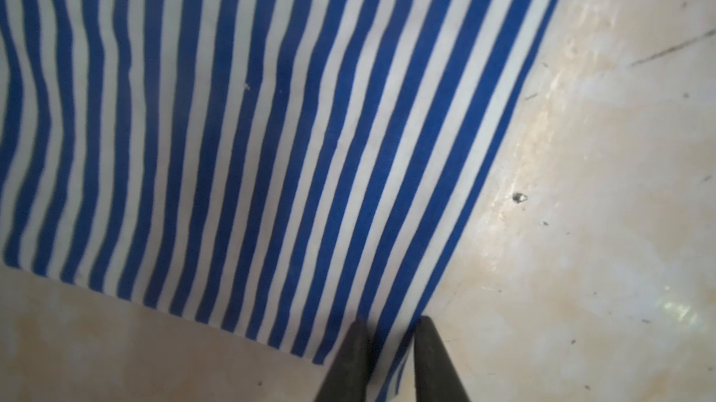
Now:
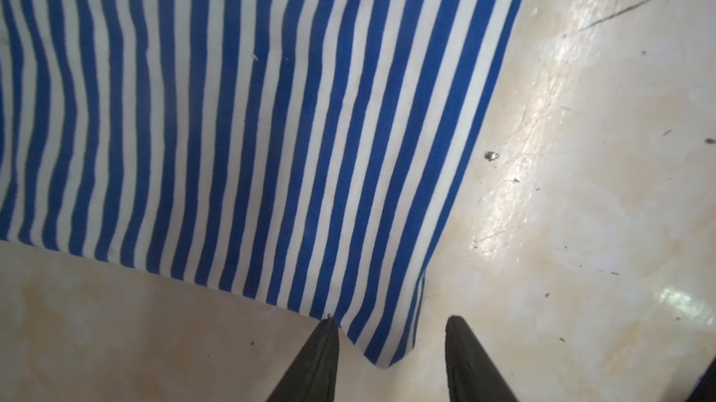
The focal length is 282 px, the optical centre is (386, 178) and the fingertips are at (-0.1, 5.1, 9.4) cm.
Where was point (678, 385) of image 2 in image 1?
out of view
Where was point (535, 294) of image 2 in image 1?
[560, 341]
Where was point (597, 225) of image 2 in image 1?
[629, 271]
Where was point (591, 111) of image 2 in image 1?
[627, 154]
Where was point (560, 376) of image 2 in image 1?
out of view
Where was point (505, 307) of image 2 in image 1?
[528, 353]
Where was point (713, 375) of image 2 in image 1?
out of view
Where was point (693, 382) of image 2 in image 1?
out of view
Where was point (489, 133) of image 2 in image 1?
[518, 174]
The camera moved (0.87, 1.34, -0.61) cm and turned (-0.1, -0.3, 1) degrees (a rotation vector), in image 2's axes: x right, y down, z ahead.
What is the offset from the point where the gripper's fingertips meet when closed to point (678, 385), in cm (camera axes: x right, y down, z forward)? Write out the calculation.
Match in image 1: out of view, so can't triangulate
Estimated depth ≈ 12.2 cm
Right of the camera ≈ 12.6 cm
Down from the camera ≈ 8.4 cm
Offset = (right, down, depth) - fingertips = (12.6, 8.4, 12.2) - (-0.1, 5.1, 9.4) = (12.7, 3.3, 2.8) cm
If I closed now, would that point be between the fingertips? no
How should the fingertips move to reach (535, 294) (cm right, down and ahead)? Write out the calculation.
Match in image 1: (560, 341)
Lens distortion: small
With the camera's turn undone = (560, 341) rotated by (0.1, 0.3, -1) degrees = (565, 338)
Disparity in y = 338 - 294 = 44 px
Pixels from centre = 338 - 178 = 160 px
Depth = (focal length × move down - pixels from centre × move ahead) / disparity = (282 × 1.34 - 160 × (-0.61)) / 44 = (377.88 - (-97.6)) / 44 = 475.48 / 44 = 10.8 cm
Right of the camera ≈ 5.7 cm
Down from the camera ≈ 4.2 cm
Offset = (right, down, depth) - fingertips = (5.7, 4.2, 10.8) - (-0.1, 5.1, 9.4) = (5.8, -0.9, 1.4) cm
If I closed now, would that point be between the fingertips? no
